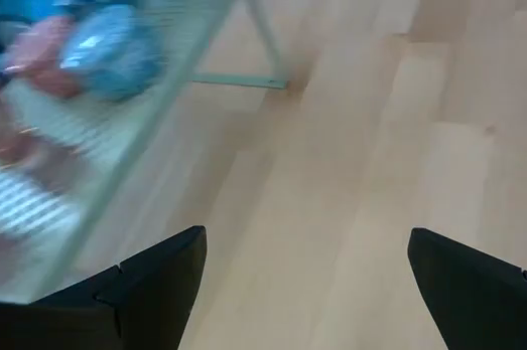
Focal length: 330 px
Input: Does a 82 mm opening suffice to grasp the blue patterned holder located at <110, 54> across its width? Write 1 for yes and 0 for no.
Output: 1
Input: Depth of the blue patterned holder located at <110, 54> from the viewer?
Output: around 208 mm
